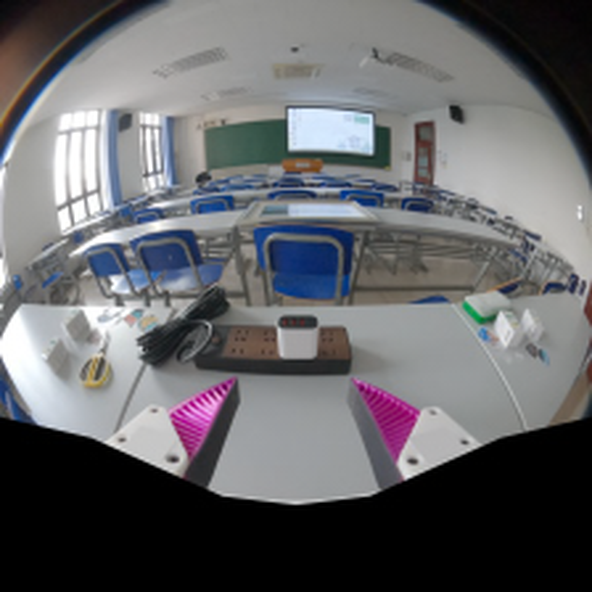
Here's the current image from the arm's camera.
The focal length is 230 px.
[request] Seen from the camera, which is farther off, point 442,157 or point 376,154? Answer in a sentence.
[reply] Of point 442,157 and point 376,154, the one with the larger depth is point 376,154.
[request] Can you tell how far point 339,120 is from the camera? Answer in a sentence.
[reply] In this image, the depth of point 339,120 is roughly 16.8 feet.
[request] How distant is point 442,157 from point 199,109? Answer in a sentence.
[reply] Going straight from point 199,109 to point 442,157 covers 21.4 feet.
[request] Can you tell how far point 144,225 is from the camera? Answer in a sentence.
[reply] From the lens, point 144,225 is about 3.9 feet away.
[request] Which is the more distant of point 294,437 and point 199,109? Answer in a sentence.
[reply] Of point 294,437 and point 199,109, the one farther from the camera is point 199,109.
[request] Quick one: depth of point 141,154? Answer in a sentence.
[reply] Point 141,154 appears at a camera distance of 12.5 feet.
